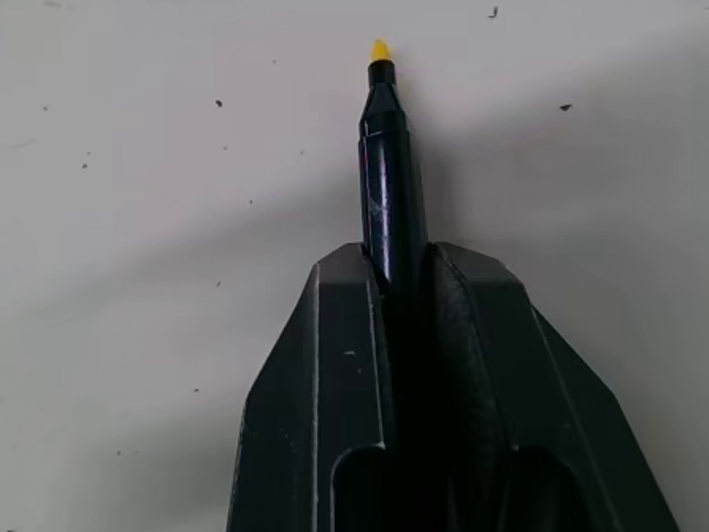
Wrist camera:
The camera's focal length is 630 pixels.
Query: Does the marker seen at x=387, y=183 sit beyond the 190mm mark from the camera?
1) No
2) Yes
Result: 1
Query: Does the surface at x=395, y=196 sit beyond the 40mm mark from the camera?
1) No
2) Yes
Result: 2
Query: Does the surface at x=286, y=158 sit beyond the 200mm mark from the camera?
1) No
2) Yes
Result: 1
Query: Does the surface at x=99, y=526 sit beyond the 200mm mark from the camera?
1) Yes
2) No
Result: 2
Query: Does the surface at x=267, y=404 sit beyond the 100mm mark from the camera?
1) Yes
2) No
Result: 2
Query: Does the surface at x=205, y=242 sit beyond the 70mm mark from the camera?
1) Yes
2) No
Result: 1
